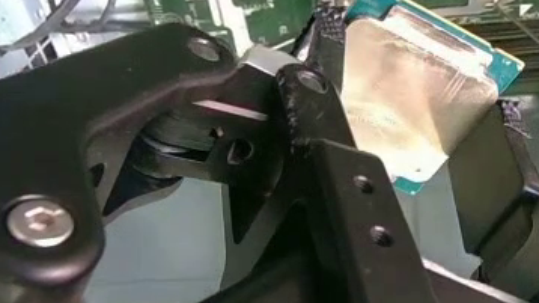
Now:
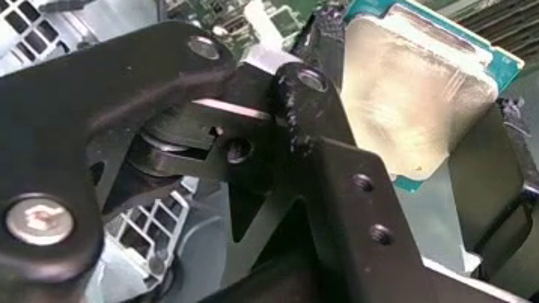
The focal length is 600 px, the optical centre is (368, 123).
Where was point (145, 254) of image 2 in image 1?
out of view
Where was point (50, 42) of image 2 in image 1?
out of view
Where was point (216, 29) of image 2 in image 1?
out of view
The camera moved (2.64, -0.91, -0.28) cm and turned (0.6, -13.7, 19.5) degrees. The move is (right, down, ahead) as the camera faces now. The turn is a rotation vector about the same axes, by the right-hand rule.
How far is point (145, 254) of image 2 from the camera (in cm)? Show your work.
In image 1: out of view, so can't triangulate
Depth by eye ≈ 31.9 cm
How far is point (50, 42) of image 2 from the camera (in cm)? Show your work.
In image 1: out of view, so can't triangulate
Depth by eye ≈ 31.9 cm
